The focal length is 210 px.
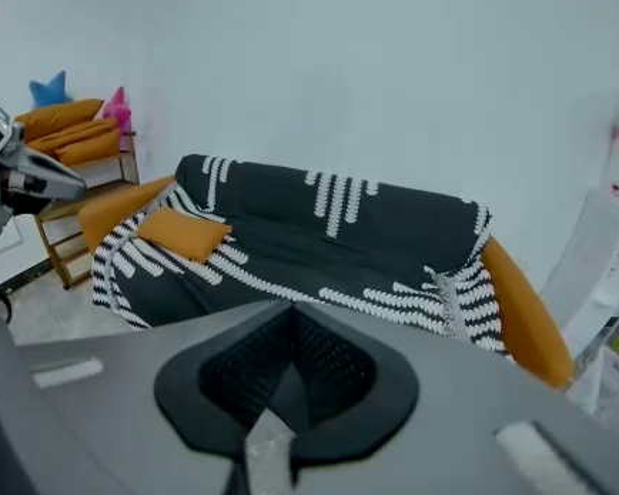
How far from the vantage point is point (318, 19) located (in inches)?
21.72

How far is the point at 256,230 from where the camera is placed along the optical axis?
94.6 cm

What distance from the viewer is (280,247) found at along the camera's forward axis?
2.911 ft

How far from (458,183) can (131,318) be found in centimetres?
140.6

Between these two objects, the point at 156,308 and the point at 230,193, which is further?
the point at 230,193

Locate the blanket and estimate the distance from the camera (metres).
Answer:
(318, 236), 0.922 metres

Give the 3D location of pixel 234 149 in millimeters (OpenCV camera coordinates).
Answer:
(-382, -490, 971)

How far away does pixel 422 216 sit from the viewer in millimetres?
788

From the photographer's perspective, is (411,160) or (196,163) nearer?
(411,160)

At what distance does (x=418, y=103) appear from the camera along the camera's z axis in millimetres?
642

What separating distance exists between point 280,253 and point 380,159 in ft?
1.808

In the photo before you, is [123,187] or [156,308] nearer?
[156,308]

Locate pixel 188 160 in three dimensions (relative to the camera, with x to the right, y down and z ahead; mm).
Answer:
(-691, -472, 1046)

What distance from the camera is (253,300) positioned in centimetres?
62.9

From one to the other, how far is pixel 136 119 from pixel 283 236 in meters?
1.359

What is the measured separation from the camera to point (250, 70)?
0.736 metres

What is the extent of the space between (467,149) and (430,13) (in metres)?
0.541

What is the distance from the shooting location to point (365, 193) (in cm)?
83.0
